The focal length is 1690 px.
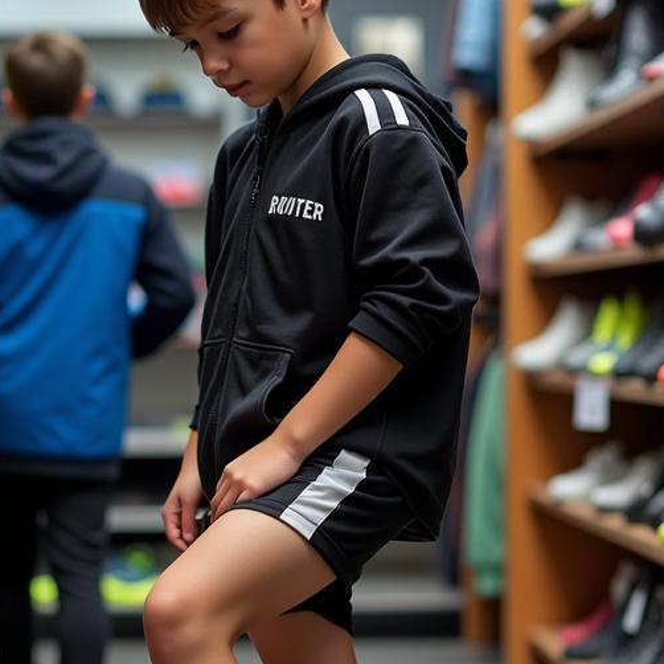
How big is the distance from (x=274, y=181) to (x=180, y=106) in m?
5.08

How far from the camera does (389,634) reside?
5.62 m

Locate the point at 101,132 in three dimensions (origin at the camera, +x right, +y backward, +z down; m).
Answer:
(-1.02, -7.45, -0.88)

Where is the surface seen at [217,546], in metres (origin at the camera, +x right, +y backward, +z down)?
(-0.13, -1.95, 0.25)

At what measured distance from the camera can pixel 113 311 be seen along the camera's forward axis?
3.80 meters

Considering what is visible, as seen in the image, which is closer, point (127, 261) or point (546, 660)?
point (127, 261)

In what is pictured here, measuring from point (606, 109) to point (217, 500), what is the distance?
2.25 metres

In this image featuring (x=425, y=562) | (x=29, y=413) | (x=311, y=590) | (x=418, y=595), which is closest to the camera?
(x=311, y=590)

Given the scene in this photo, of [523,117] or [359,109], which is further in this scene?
[523,117]

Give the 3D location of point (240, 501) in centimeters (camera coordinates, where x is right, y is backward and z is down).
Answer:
(-11, -200, 20)

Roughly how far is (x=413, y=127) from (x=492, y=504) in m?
3.27

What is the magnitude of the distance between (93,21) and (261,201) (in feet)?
18.0

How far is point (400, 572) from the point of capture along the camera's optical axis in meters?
6.60

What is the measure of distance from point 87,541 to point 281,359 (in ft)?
5.88

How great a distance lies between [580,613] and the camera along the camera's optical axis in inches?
195

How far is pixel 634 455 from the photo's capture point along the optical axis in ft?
15.4

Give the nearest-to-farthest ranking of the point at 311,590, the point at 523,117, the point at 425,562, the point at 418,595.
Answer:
the point at 311,590 < the point at 523,117 < the point at 418,595 < the point at 425,562

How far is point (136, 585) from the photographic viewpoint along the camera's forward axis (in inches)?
227

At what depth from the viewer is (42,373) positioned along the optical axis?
146 inches

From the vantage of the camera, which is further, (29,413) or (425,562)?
(425,562)

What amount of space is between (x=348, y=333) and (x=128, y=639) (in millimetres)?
3719

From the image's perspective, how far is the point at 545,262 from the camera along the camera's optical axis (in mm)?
4665

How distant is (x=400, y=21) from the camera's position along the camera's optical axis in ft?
34.4
